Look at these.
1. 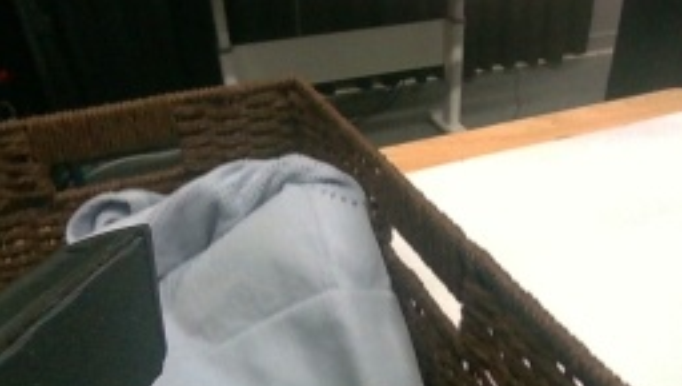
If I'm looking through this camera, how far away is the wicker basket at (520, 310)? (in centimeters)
roughly 19.4cm
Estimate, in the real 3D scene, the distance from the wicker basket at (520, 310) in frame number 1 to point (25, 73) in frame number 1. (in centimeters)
roughly 158.6cm
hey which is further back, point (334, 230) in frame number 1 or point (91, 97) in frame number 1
point (91, 97) in frame number 1
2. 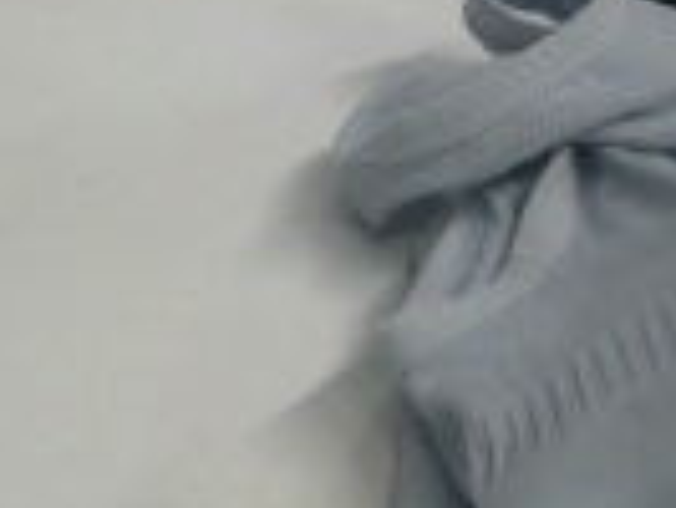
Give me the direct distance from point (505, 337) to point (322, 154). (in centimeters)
roughly 14.0cm
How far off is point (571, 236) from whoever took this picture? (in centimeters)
roughly 30.0cm
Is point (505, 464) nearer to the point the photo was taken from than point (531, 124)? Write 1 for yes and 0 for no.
1
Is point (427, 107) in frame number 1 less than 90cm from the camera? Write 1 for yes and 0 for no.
0
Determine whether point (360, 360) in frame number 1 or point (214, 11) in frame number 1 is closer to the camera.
point (360, 360) in frame number 1
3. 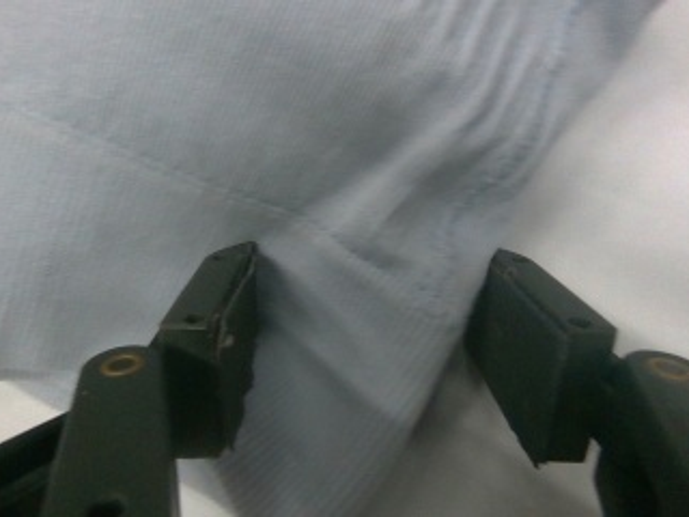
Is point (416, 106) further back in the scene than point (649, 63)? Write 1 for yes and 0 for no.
0
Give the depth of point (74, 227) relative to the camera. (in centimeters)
roughly 11.2cm
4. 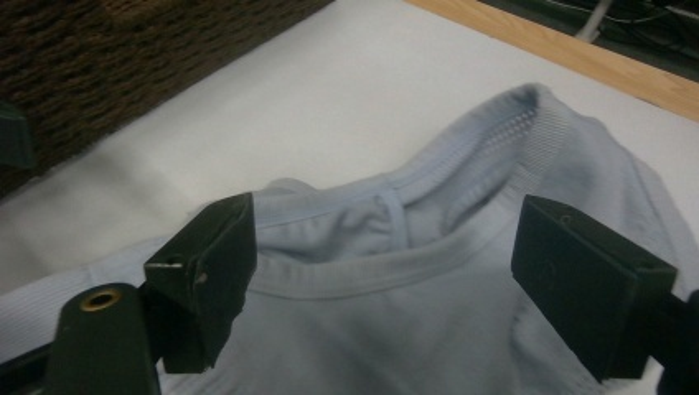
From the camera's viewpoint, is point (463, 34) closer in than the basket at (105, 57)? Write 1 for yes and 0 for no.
0
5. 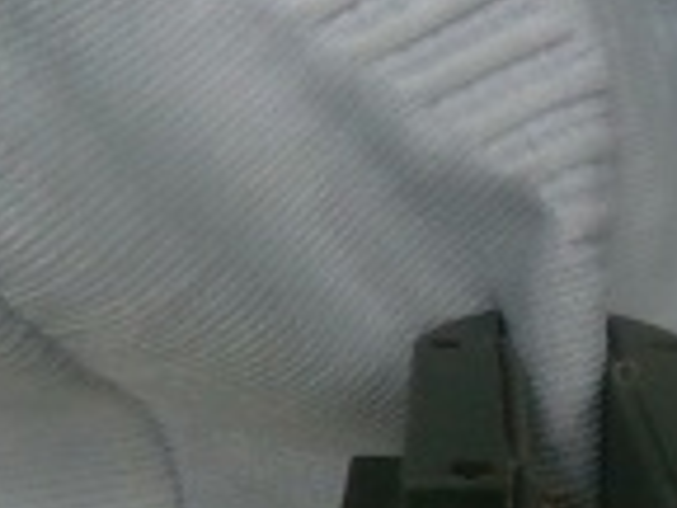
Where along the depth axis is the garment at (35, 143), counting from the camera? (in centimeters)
roughly 11.0cm
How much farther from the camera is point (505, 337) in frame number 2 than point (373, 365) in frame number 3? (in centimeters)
18.2cm
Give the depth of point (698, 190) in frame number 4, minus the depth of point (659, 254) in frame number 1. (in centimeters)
-15.4cm
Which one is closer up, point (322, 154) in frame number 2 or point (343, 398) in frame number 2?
point (343, 398) in frame number 2
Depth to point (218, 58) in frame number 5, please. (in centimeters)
roughly 11.9cm
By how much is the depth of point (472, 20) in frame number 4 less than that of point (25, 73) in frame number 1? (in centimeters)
109.7cm
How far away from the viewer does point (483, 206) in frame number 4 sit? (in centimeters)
roughly 20.3cm
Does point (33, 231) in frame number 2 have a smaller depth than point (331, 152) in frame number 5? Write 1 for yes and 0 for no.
0
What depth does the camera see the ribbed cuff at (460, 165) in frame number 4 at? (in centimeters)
roughly 19.8cm
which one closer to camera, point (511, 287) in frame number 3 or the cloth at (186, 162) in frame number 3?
point (511, 287) in frame number 3
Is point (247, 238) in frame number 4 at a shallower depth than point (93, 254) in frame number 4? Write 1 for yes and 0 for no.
1
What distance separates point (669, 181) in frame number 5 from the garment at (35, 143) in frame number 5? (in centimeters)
roughly 10.6cm
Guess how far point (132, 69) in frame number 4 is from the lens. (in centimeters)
roughly 25.4cm
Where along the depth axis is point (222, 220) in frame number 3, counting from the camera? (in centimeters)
roughly 11.2cm
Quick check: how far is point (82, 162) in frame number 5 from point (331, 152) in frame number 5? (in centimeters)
roughly 2.8cm
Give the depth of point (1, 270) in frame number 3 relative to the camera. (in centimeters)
roughly 11.0cm
